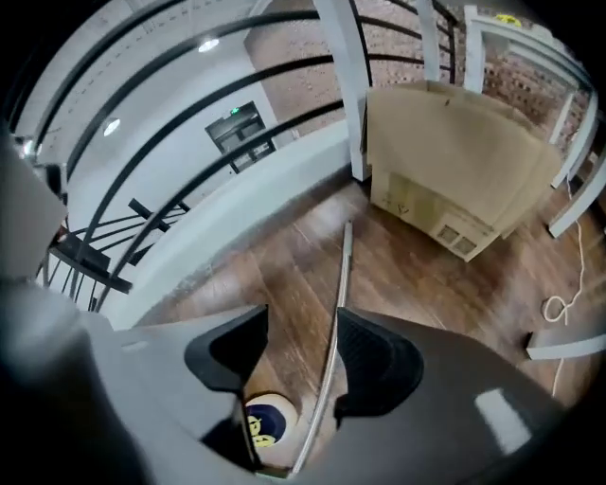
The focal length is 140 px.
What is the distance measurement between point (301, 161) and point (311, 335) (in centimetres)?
48.8

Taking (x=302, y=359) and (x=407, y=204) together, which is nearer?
(x=302, y=359)

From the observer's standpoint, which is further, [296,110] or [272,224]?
[296,110]

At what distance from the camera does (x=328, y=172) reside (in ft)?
1.652

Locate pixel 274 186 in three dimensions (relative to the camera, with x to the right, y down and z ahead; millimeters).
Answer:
(-100, -173, 443)

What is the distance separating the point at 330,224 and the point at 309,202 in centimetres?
12.1

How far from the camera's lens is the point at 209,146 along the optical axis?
3.420 meters

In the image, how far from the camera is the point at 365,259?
12.22 inches

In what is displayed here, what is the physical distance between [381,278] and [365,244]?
8.9 cm

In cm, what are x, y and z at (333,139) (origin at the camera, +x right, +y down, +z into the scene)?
(10.6, -36.7, 46.0)

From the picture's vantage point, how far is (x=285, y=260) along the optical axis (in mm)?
373

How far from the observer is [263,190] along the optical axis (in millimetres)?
436

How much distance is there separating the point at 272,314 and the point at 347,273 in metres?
0.197

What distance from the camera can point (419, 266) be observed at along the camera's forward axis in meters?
0.259

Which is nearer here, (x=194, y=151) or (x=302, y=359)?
(x=302, y=359)

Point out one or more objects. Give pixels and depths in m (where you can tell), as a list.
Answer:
- brown cardboard box [455, 160]
- broom [342, 276]: 0.297 m
- curved black railing [188, 114]

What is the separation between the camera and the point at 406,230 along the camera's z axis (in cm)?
31.0

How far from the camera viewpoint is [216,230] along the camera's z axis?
426 millimetres
